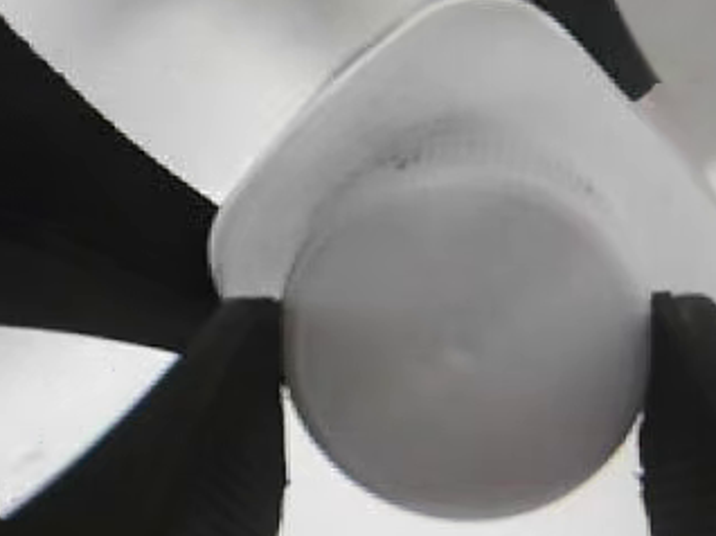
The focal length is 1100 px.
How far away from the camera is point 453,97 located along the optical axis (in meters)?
0.138

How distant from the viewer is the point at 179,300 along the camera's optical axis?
0.151 m

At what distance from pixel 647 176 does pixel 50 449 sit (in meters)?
0.184

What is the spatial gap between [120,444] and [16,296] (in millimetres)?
51

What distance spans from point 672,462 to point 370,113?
0.059m

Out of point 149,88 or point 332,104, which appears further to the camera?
point 149,88

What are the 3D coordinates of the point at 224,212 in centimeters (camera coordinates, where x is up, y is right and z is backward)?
(0.7, -1.8, -14.9)

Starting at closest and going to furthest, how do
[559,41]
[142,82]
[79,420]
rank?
1. [559,41]
2. [142,82]
3. [79,420]

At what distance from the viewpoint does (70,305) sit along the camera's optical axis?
0.143 meters

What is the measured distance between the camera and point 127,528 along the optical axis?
81mm

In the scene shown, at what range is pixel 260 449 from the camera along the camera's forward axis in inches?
4.27

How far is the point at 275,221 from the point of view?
14.7 centimetres

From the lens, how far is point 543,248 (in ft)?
0.373

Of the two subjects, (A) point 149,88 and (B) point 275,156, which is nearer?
(B) point 275,156

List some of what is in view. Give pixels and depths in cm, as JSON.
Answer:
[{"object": "round white cap", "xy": [458, 345], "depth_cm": 11.7}]

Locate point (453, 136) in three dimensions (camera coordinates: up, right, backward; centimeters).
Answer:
(1.6, 1.2, -13.4)

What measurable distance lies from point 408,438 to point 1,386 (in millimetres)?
175

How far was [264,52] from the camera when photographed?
9.23 inches
